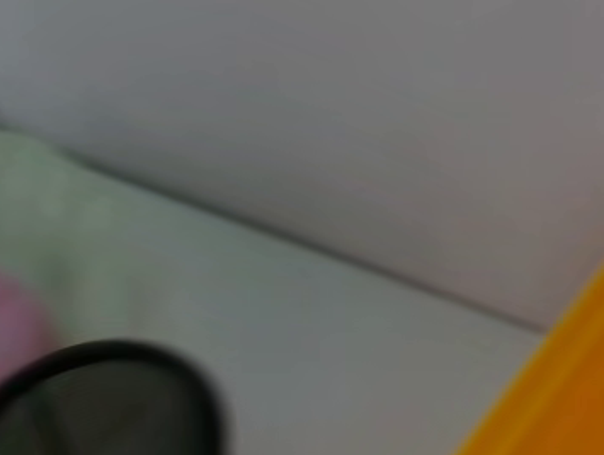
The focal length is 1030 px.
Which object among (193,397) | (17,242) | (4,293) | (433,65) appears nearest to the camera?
(193,397)

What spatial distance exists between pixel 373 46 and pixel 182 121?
12.4 cm

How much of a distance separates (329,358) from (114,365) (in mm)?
145

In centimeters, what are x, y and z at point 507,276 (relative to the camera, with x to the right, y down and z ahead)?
(8.8, 2.1, 43.7)

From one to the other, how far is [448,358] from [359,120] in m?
0.110

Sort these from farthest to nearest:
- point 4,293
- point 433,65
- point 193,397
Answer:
1. point 4,293
2. point 433,65
3. point 193,397

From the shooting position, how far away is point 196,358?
45.5 cm

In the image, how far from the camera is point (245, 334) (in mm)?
462

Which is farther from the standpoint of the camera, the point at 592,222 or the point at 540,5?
the point at 592,222

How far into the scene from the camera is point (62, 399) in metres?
0.326

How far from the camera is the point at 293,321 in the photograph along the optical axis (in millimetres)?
466

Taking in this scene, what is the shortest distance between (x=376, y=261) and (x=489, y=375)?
0.079 meters

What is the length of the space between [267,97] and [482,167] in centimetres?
9.9

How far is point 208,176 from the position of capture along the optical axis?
0.502 meters

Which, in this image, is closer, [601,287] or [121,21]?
[601,287]

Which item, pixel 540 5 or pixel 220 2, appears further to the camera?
pixel 220 2

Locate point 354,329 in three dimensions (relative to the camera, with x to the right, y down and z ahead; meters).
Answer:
(0.024, 0.046, 0.458)

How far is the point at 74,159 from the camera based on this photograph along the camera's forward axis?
557 mm

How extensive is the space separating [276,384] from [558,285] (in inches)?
4.99

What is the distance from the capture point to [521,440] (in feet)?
0.963

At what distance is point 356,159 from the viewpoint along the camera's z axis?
440mm

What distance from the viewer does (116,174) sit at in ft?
1.790

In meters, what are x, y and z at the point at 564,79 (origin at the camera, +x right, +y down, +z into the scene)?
(0.092, -0.052, 0.358)
